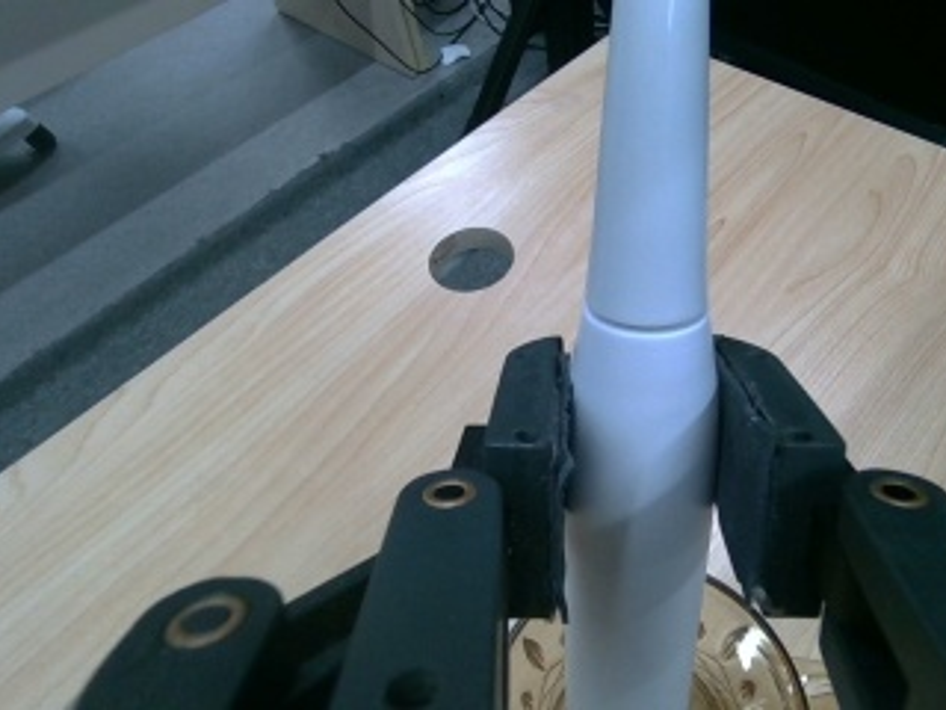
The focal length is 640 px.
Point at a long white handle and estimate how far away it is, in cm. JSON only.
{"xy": [642, 362], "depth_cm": 8.4}
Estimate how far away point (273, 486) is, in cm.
29.8
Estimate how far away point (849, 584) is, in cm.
7.1
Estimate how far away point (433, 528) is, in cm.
6.6
